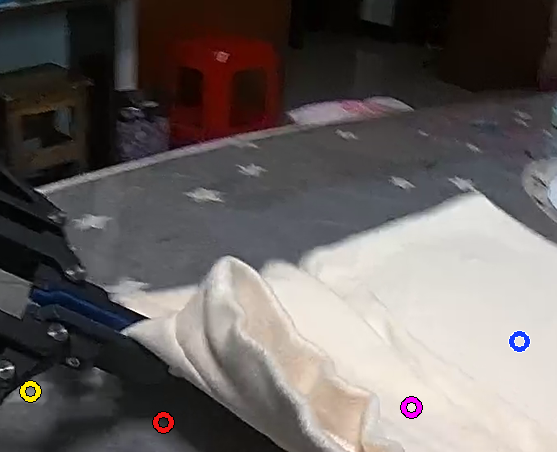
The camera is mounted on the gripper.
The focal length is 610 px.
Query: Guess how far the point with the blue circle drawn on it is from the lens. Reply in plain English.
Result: The point with the blue circle drawn on it lies at roughly 30.9 cm from the camera.
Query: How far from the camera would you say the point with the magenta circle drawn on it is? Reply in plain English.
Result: The distance from the camera to the point with the magenta circle drawn on it is 25.4 cm.
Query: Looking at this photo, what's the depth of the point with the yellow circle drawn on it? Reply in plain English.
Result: Seen from the camera, the point with the yellow circle drawn on it lies at a depth of 26.4 cm.
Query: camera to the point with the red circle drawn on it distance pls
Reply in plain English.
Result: The distance between the camera and the point with the red circle drawn on it comes out to 25.1 cm.
